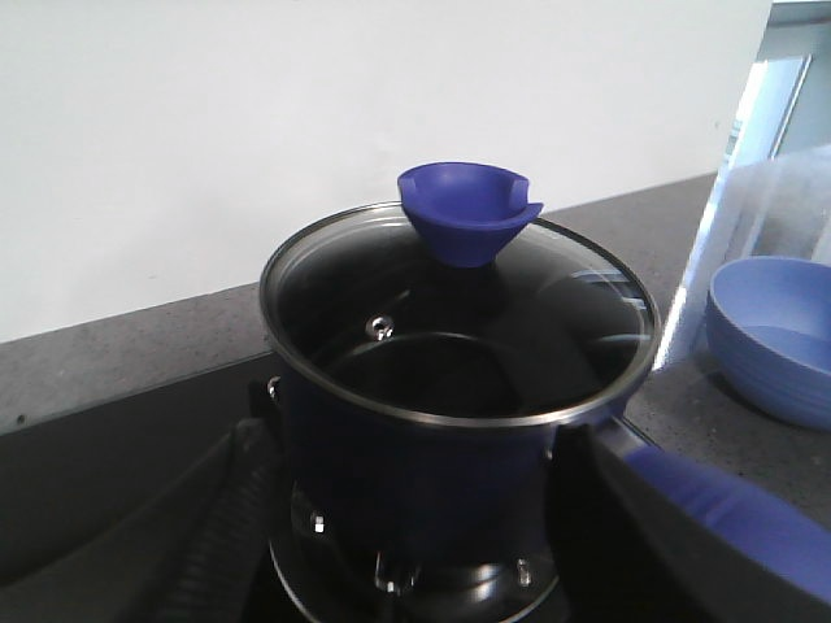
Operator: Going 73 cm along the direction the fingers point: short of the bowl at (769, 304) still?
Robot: No.
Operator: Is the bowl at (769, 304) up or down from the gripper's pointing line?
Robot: You'd move down.
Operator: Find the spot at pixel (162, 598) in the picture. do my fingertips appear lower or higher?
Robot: The fingertips are higher in the picture.
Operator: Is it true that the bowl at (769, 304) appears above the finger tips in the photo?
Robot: Yes.
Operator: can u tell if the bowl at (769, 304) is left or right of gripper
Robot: Easy: right.
